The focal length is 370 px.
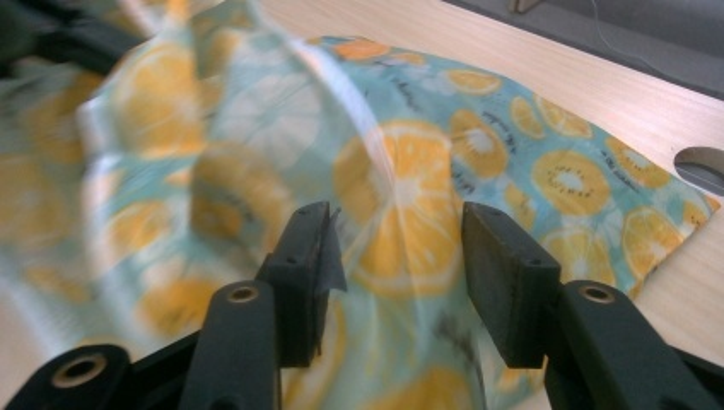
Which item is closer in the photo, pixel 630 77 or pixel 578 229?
pixel 578 229

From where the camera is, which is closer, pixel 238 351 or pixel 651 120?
pixel 238 351

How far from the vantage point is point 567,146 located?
0.245 meters

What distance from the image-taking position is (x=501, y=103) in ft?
0.823

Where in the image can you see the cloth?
[402,183]

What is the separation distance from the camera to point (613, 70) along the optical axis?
1.163ft

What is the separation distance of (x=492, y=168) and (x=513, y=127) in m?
0.037

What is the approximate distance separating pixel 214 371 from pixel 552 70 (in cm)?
40.8

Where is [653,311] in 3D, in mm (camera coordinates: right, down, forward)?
(176, 65, 222)

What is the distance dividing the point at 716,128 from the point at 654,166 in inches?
4.26

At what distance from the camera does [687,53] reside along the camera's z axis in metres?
1.291

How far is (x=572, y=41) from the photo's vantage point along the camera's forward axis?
1.413 meters

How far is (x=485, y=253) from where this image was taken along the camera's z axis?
86mm

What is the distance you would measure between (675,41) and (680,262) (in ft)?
5.163

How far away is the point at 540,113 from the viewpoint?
255mm

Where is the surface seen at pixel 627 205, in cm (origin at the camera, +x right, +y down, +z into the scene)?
(16.6, 0.1, 23.0)

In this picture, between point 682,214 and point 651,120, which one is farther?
point 651,120

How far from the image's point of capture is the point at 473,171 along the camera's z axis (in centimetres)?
22.9
